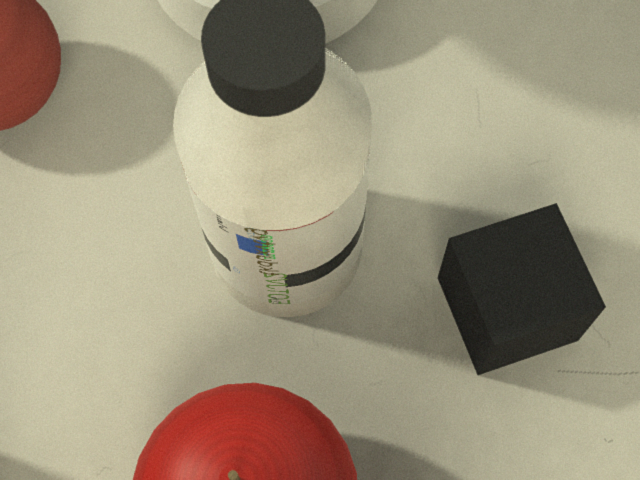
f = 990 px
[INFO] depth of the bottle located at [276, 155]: 256 mm
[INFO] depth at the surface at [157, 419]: 341 mm
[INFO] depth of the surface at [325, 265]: 317 mm
